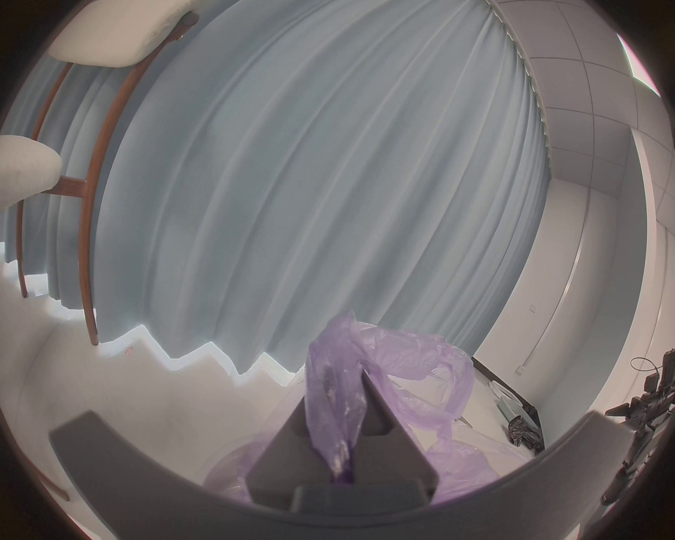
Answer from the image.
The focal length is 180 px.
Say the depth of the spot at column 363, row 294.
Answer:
It's roughly 0.63 meters from the lens.
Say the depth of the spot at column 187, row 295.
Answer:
It's roughly 0.33 meters from the lens.
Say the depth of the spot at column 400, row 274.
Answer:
It's roughly 0.60 meters from the lens.
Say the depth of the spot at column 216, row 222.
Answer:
It's roughly 0.32 meters from the lens.
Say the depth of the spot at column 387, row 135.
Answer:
It's roughly 0.45 meters from the lens.
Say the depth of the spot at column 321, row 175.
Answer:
It's roughly 0.38 meters from the lens.
